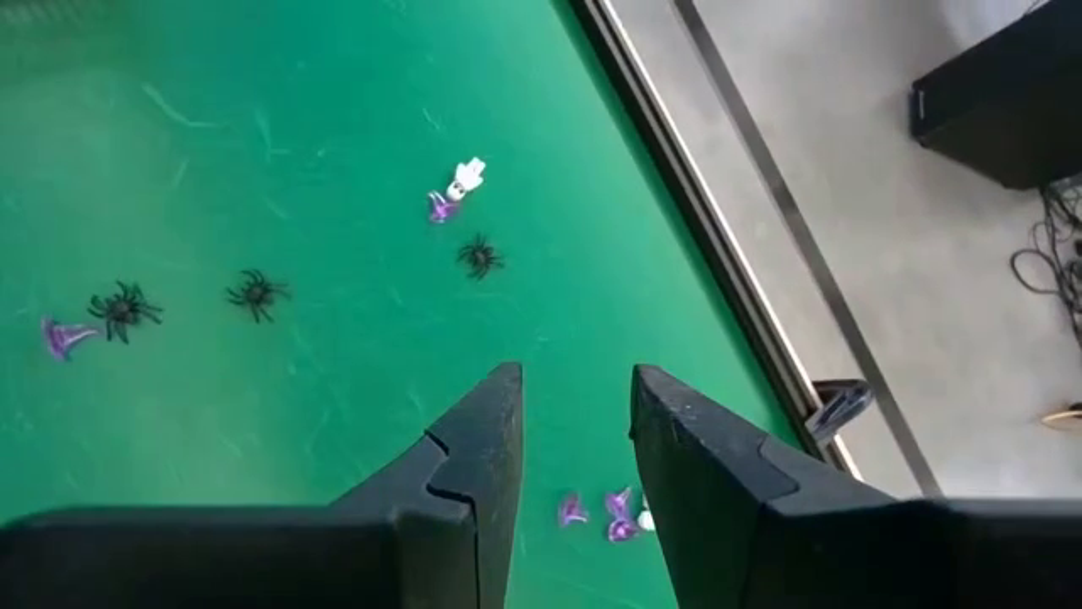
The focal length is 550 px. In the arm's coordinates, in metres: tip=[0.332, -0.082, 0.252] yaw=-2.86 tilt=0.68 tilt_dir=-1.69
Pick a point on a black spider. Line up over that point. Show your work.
Black spider: pixel (125, 307)
Where the gripper would land: (432, 430)
Offset right in the picture ≈ -0.175 m
Offset up in the picture ≈ 0.064 m
Picture right, in the arm's axes = (cos(yaw), sin(yaw)) = (cos(-2.86), sin(-2.86)) = (-0.961, -0.278)
Picture up, in the arm's axes = (-sin(yaw), cos(yaw)) = (0.278, -0.961)
Move = offset right × picture right + offset up × picture up = -0.175 × (-0.961, -0.278) + 0.064 × (0.278, -0.961) = (0.186, -0.013) m
New position = tip + move = (0.332, -0.082) + (0.186, -0.013) = (0.518, -0.095) m
Distance to move = √(0.186² + (-0.013)²) = 0.186 m
Lined up before the move (within 0.02 m)? 0.186 ≥ 0.02, so no
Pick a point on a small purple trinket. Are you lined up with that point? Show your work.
Small purple trinket: pixel (65, 337)
Where the gripper would land: (432, 430)
Offset right in the picture ≈ -0.199 m
Offset up in the picture ≈ 0.045 m
Picture right, in the arm's axes = (cos(yaw), sin(yaw)) = (cos(-2.86), sin(-2.86)) = (-0.961, -0.278)
Picture up, in the arm's axes = (-sin(yaw), cos(yaw)) = (0.278, -0.961)
Move = offset right × picture right + offset up × picture up = -0.199 × (-0.961, -0.278) + 0.045 × (0.278, -0.961) = (0.204, 0.012) m
New position = tip + move = (0.332, -0.082) + (0.204, 0.012) = (0.536, -0.070) m
Distance to move = √(0.204² + 0.012²) = 0.204 m
Lined up (within 0.02 m)? 0.204 ≥ 0.02, so no
